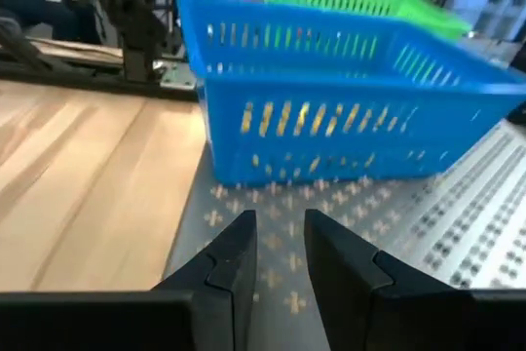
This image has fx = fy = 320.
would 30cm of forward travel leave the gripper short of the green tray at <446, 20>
no
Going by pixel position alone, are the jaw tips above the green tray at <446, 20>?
no
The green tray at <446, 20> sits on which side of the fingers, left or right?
right
